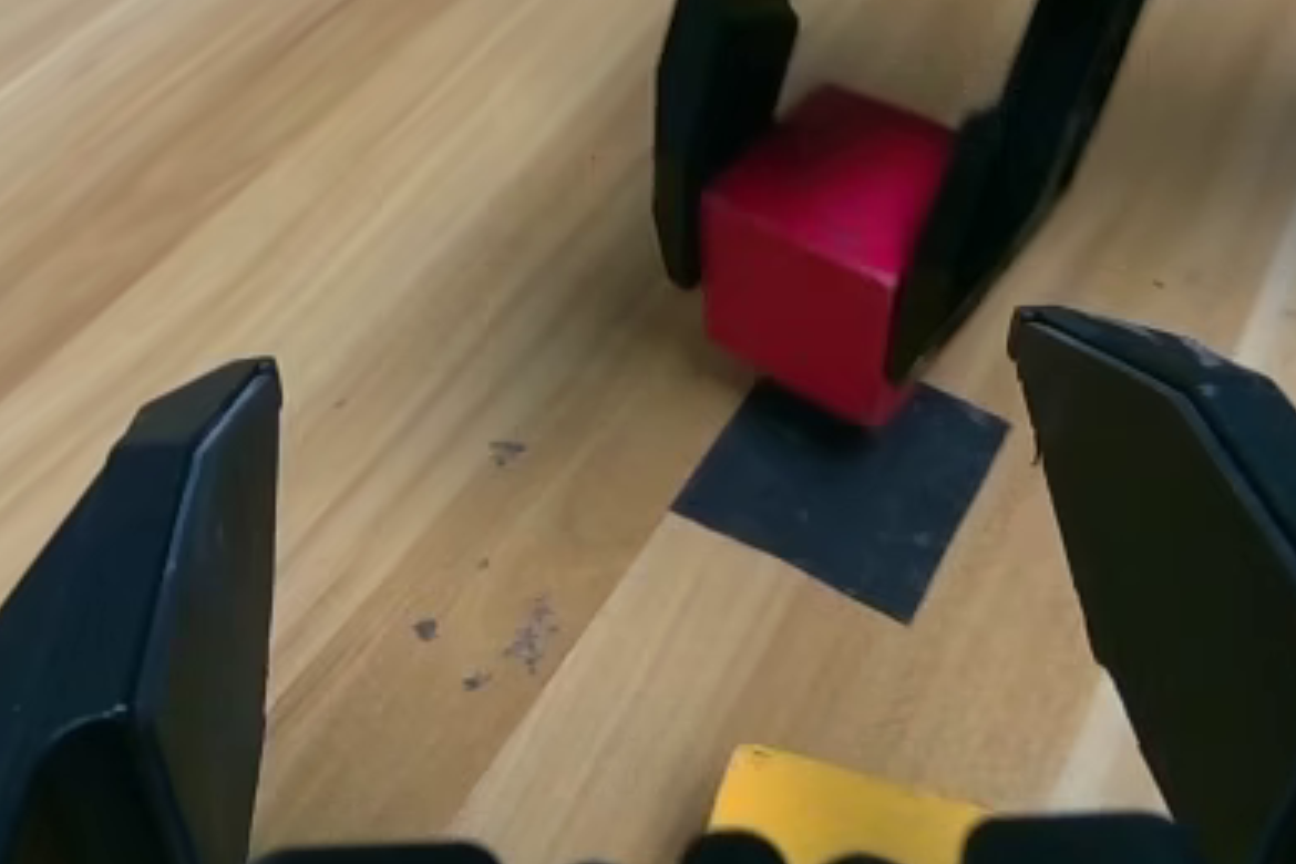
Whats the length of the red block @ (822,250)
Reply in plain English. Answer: The span of the red block @ (822,250) along its longest direction is 2 inches.
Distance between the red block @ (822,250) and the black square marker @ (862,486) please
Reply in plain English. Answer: The distance separating the red block @ (822,250) and the black square marker @ (862,486) is roughly 2 inches.
